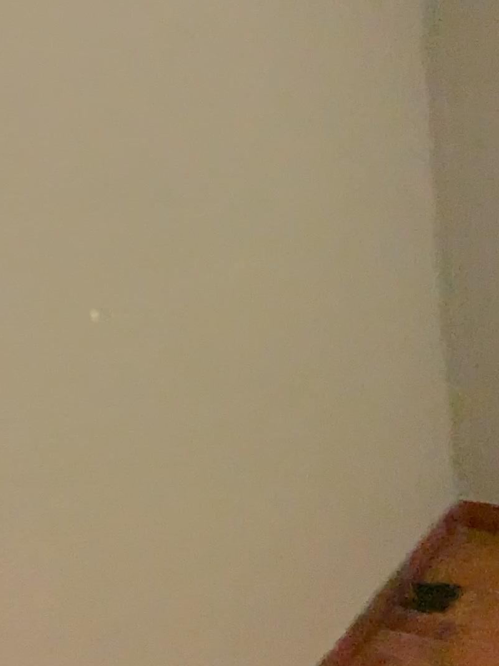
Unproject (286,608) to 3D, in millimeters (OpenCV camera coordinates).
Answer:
(89, 660, 2440)

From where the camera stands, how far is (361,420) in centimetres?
284

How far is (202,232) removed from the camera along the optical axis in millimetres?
2053

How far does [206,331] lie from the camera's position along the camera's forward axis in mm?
2078

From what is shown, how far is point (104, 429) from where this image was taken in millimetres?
1769

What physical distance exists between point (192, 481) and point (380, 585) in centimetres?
109

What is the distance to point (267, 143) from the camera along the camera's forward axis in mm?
2310

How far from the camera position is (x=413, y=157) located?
3104 millimetres

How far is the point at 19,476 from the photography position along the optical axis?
5.16ft

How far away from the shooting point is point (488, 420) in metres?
3.23

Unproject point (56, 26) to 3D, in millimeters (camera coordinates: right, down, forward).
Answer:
(-317, -505, 1627)

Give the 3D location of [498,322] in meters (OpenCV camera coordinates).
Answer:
(0.78, -0.03, 3.13)

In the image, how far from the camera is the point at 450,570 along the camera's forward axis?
300 cm

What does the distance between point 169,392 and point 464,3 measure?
1676 mm
